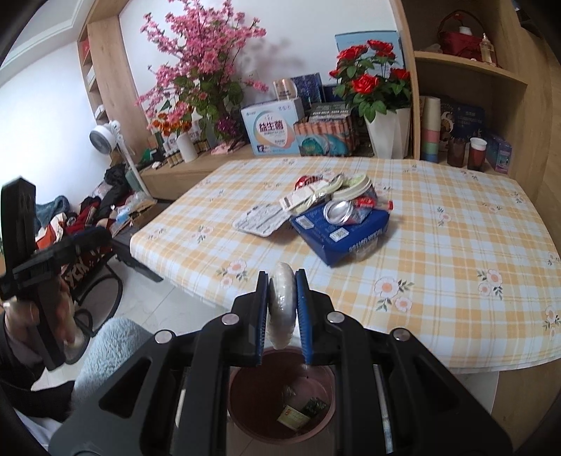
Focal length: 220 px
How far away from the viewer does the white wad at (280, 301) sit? 10.6 centimeters
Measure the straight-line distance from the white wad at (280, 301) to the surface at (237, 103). 133.3 centimeters
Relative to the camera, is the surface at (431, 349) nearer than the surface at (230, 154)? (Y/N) Y
